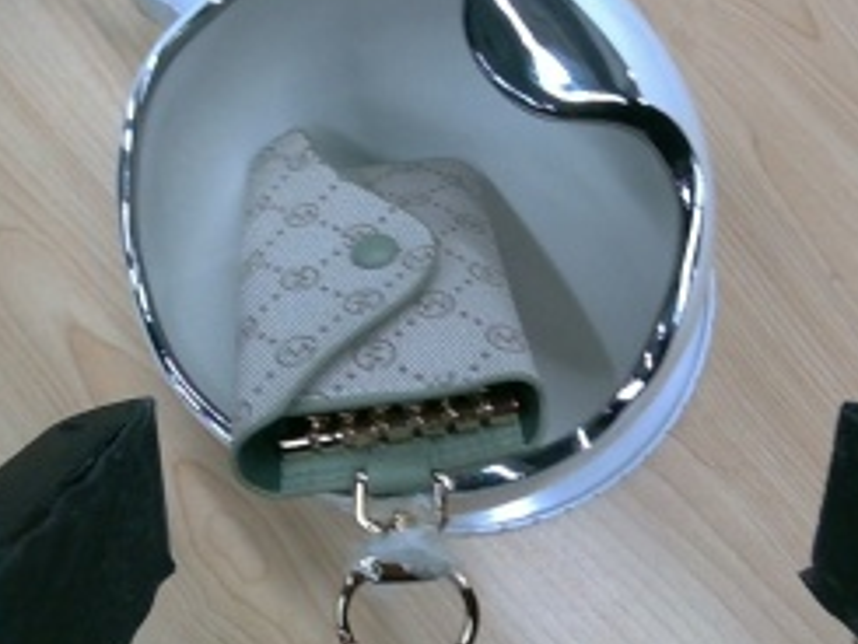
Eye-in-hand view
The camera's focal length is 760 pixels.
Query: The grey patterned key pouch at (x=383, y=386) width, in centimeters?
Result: 5.9 cm
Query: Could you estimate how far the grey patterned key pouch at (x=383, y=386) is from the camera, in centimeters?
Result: 14.9 cm
